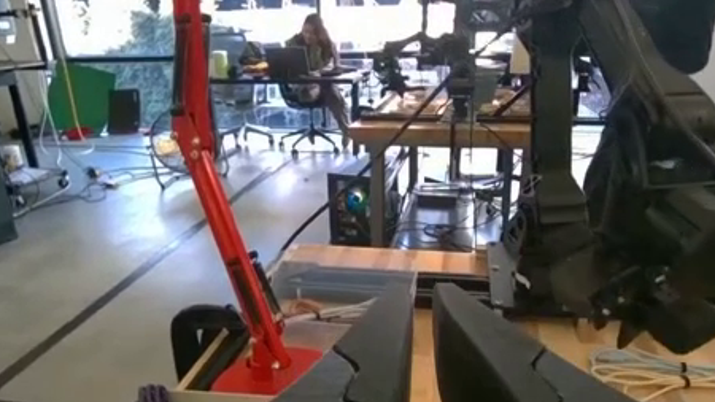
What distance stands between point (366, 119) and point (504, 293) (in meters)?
1.453

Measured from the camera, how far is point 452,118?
6.339ft

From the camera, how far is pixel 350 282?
71.9 cm

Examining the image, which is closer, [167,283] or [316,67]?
[167,283]

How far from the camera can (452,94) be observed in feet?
6.235

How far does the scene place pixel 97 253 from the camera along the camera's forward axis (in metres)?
2.950

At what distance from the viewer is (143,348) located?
2.062m

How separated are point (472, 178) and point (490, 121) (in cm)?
141.6

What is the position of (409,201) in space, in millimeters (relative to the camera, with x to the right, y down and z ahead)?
(300, 1, 2969)

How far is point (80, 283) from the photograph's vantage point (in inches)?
102.48

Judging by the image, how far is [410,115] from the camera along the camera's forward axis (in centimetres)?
207.7

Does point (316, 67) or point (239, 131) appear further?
point (239, 131)

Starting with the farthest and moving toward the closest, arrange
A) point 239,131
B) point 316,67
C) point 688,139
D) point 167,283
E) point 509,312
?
1. point 239,131
2. point 316,67
3. point 167,283
4. point 509,312
5. point 688,139

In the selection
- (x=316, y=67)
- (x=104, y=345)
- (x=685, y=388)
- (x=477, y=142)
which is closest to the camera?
(x=685, y=388)

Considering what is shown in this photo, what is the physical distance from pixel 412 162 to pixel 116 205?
2.146 metres

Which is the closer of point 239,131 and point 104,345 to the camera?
point 104,345

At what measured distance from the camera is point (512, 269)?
2.383ft

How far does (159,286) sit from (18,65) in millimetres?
2131

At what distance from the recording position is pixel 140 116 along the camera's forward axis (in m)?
4.883

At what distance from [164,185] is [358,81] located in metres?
1.739

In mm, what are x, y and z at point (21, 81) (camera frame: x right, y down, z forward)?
(-2493, -883, 3925)

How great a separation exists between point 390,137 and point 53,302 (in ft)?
5.845

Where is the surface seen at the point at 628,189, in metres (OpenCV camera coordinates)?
(0.227, -0.009, 0.422)
